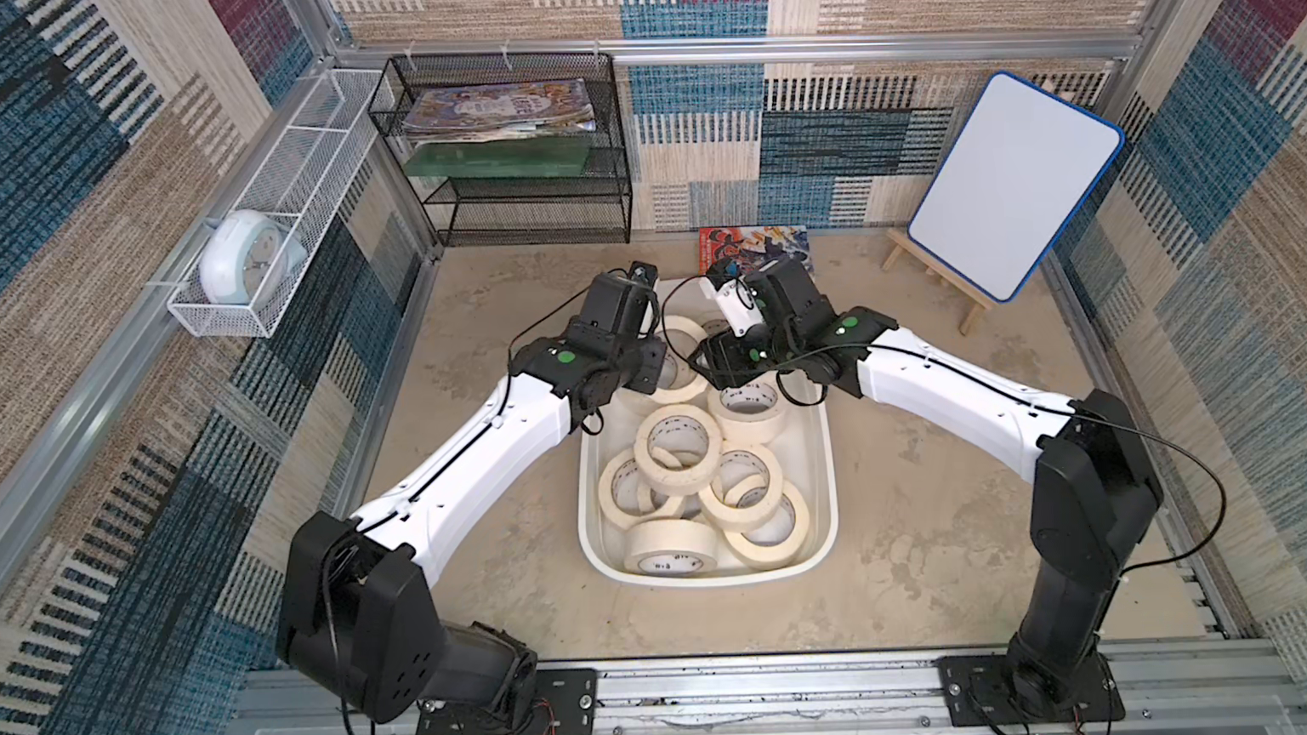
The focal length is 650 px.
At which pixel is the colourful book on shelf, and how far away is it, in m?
(545, 106), 0.872 m
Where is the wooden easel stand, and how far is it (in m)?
(921, 258), 1.092 m
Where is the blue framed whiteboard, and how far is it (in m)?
(1020, 158), 0.877 m
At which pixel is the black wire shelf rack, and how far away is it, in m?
(534, 142), 0.831 m
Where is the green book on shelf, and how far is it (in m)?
(540, 156), 1.029 m
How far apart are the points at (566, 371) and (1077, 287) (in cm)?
101.1
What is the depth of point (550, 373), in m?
0.580
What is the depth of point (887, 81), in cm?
104.9
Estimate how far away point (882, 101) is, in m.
1.077
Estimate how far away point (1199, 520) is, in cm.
89.9
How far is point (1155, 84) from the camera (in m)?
0.977
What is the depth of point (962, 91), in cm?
106.3
